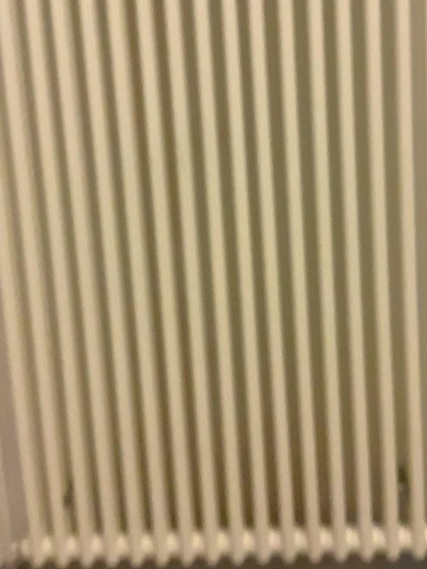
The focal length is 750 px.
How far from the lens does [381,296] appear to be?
49.9 inches

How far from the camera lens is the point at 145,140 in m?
1.28

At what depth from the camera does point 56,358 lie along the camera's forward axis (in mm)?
1364

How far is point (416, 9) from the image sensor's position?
1.21 meters

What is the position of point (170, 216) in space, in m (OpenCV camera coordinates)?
(-0.08, -0.12, 1.33)

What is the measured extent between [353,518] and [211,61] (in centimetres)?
84

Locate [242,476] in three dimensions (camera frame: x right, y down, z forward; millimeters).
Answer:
(57, 364, 1465)

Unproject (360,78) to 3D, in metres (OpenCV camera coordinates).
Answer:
(0.26, -0.36, 1.28)

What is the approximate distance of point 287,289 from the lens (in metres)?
1.29

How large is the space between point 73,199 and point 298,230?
1.31ft

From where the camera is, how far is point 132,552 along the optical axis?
1.50 metres

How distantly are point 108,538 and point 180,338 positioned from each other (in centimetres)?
43

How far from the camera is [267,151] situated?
1290 millimetres

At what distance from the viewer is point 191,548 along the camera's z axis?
4.91 feet

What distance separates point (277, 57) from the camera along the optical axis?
122cm

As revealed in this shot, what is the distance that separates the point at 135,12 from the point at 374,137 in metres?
0.45

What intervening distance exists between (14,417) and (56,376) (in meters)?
0.15

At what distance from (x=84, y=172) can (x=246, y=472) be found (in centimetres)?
64
